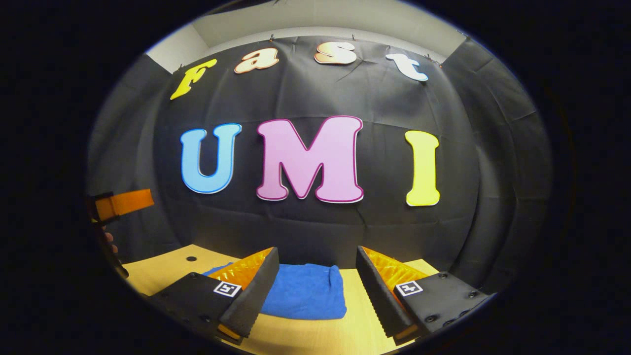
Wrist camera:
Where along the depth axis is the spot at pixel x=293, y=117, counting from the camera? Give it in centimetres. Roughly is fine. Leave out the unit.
48

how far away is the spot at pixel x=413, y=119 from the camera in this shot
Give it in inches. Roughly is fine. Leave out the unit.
19

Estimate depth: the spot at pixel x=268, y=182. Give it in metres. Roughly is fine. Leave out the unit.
0.49

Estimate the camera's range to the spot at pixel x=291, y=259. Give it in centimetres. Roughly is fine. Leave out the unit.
52

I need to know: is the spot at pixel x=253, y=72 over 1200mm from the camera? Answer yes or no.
no

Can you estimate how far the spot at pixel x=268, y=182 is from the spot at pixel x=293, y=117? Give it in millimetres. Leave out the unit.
254

